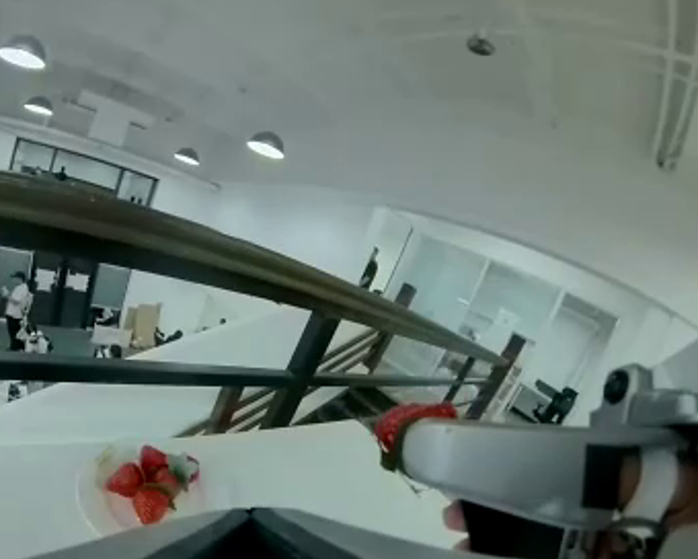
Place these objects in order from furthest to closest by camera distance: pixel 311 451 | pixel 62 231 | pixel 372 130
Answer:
pixel 372 130, pixel 311 451, pixel 62 231

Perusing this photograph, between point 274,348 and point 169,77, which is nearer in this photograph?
point 274,348

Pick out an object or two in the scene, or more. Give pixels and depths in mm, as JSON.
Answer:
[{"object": "plate", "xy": [101, 496], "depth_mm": 163}]

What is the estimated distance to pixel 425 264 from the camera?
585.4 centimetres

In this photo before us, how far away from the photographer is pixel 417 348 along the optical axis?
17.952ft

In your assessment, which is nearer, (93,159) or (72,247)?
(72,247)

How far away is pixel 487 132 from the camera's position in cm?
365.2

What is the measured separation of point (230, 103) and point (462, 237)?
4412mm

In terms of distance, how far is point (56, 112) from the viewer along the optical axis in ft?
12.685

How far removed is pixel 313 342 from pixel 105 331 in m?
7.936

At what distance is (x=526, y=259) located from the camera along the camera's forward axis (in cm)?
480.6

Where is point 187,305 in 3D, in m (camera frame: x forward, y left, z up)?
(6.918, 3.905, -0.508)

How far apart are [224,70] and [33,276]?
5837 mm

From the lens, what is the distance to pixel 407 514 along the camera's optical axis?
38.7cm

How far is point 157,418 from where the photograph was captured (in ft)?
5.784

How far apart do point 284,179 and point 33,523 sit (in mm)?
5687

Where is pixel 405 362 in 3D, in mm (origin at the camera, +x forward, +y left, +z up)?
(5393, -1015, -1397)

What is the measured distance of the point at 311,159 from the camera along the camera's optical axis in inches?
199.56
